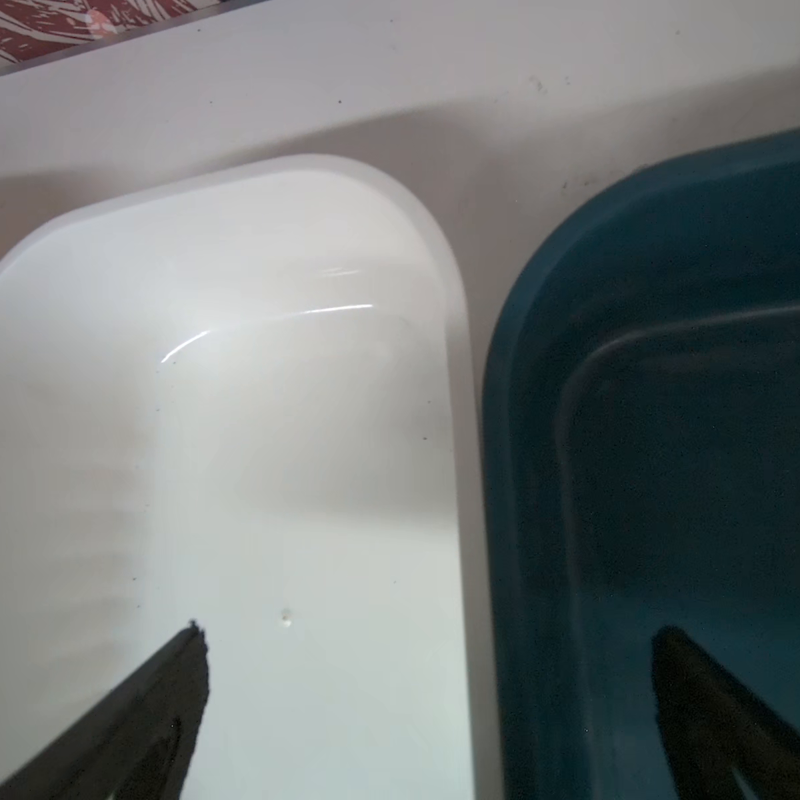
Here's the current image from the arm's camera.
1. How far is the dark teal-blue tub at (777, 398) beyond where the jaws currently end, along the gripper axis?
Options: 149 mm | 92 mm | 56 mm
56 mm
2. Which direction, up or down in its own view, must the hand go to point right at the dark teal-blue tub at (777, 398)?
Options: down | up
up
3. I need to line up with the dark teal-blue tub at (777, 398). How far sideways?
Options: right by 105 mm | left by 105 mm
right by 105 mm
